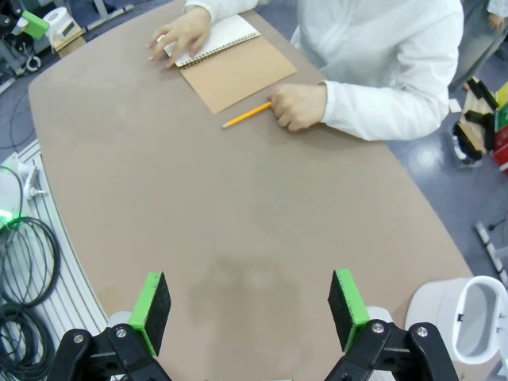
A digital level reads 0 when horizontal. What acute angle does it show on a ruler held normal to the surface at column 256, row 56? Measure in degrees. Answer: 89°
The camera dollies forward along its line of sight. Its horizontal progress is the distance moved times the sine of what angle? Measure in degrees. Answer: 19°
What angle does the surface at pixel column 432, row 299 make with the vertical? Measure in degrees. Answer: 1°
